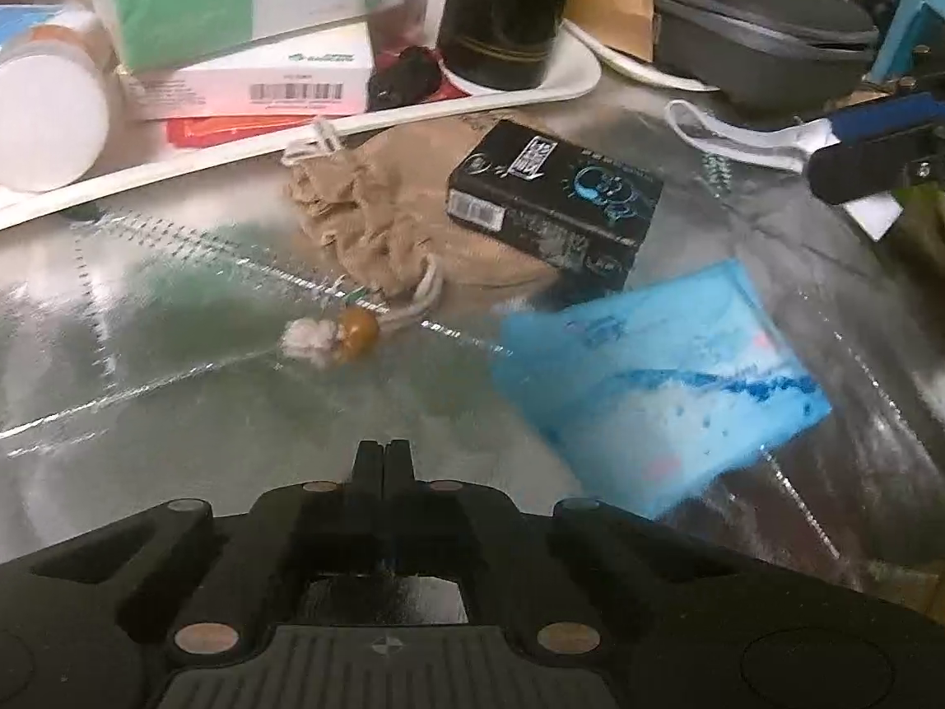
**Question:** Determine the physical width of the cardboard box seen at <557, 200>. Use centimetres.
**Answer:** 6.9 cm

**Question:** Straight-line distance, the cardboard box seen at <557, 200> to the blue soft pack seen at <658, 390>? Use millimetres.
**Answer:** 72 mm

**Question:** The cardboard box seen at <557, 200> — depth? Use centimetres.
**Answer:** 20.0 cm

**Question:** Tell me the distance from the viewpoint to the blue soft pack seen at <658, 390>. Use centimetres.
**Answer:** 17.9 cm

